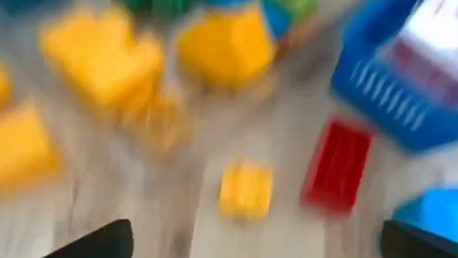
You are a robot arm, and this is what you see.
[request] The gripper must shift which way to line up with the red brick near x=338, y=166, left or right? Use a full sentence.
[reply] Compared with the jaws, the red brick near x=338, y=166 is off to the right.
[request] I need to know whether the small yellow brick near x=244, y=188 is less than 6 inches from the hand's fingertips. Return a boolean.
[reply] true
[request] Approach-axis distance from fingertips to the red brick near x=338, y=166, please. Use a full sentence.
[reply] The approach depth from the fingertips to the red brick near x=338, y=166 is about 5.2 inches.
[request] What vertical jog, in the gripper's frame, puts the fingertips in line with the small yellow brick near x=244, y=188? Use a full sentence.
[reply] The TCP, moving up or down in the end effector's frame to center on the small yellow brick near x=244, y=188, needs to go 1.0 inches down.
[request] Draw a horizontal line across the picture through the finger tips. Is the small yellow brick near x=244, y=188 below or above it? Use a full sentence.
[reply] The small yellow brick near x=244, y=188 appears above the finger tips in the picture.
